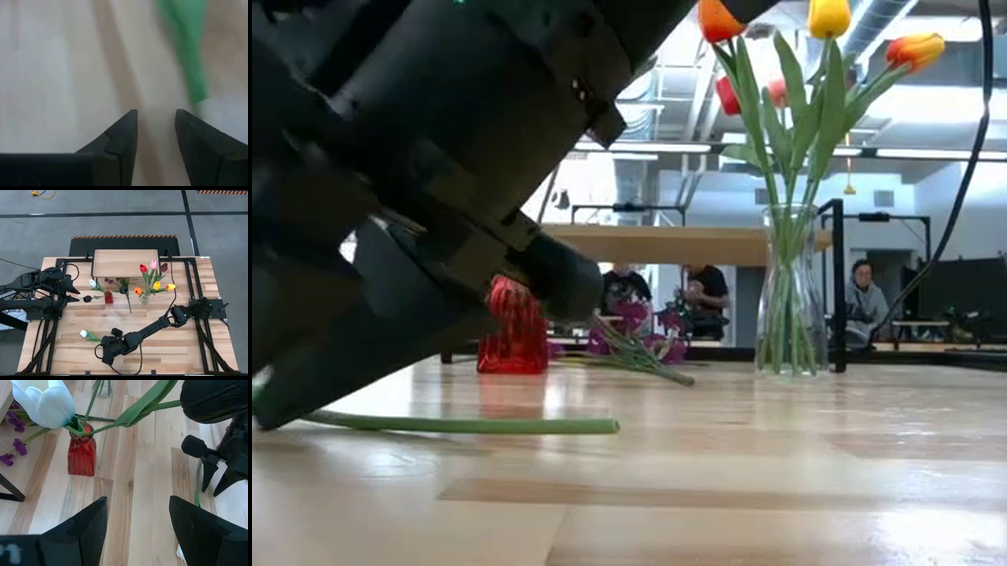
Q: Compared with the jaws, is the green stem @ x=188, y=48 on the left or the right?
A: right
Q: What forward distance along the approach axis separates the fingertips from the green stem @ x=188, y=48?
A: about 2.9 centimetres
Q: What is the vertical displacement of the green stem @ x=188, y=48 from the gripper axis in the gripper's frame?
A: 3.4 centimetres up
